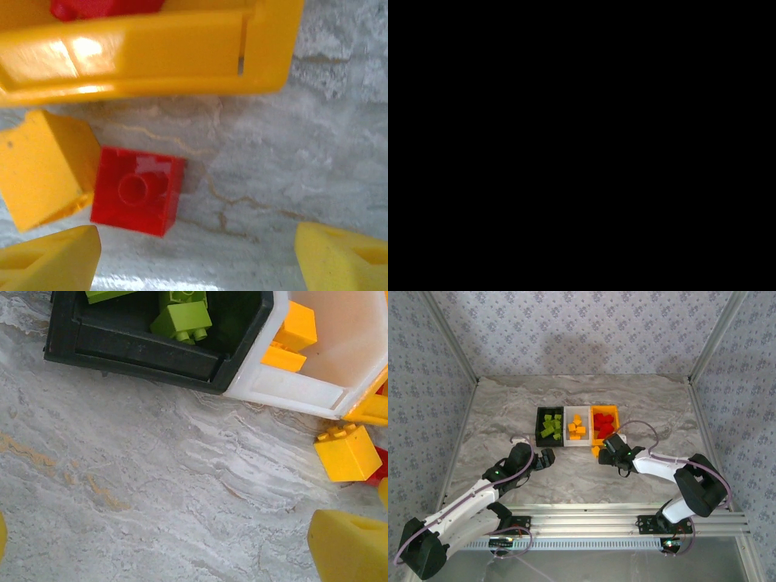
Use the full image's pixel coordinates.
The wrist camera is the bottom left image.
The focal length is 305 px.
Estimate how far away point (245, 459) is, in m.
0.242
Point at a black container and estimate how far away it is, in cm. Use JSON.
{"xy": [133, 354], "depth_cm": 18.1}
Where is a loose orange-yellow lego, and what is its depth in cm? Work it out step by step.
Position in the image: (347, 452)
Opposite edges: (333, 427), (360, 480)
Span in the image = sqrt((360 - 333)^2 + (480 - 427)^2) = 59 px
Actual span ≈ 5.0 cm
Distance from the camera = focal length * actual span / span in the image = 305 * 5.0 / 59 = 25.8 cm
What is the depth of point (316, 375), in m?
0.275
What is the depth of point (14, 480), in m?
0.171
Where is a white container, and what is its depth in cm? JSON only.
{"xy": [303, 393], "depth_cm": 23.1}
